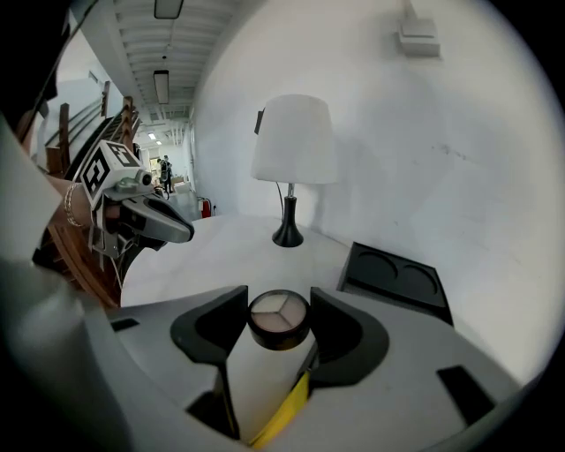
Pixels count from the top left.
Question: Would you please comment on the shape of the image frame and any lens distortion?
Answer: The image has a wide fisheye look, with curved distortion and dark corners.

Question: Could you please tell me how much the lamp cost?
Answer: I'm sorry, but the lamp's price can't be determined from this photo.

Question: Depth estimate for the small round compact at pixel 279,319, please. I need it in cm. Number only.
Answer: 8.6

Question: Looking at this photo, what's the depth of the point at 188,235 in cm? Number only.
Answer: 16.0

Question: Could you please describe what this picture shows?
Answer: A gripper holds a small round dark-rimmed object with a pale, three-part face above a white table, which also has a lamp with a white shade and a black tray with round recesses, while another hand-held gripper device is visible on the left.

